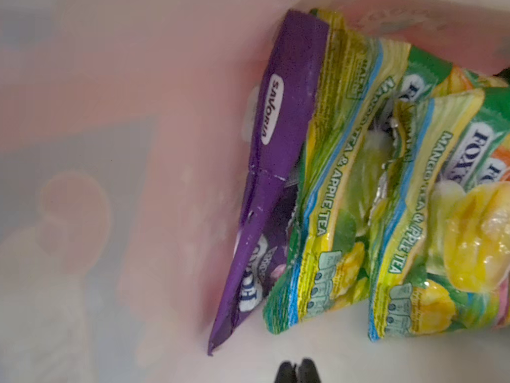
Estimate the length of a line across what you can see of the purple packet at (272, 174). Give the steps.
Real size ≈ 11.7 cm
Edge pixels: (243, 320), (305, 13)
Apparent size = √((305 − 243)² + (320 − 13)²) = 313 px
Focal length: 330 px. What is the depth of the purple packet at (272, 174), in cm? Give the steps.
Depth = focal length × real size / apparent size = 330 × 11.7 / 313 = 12.3 cm
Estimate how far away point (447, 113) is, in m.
0.139
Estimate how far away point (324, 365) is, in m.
0.165
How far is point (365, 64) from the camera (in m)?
0.127
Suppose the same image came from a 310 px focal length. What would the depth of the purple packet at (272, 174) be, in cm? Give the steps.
Depth = focal length × real size / apparent size = 310 × 11.7 / 313 = 11.6 cm
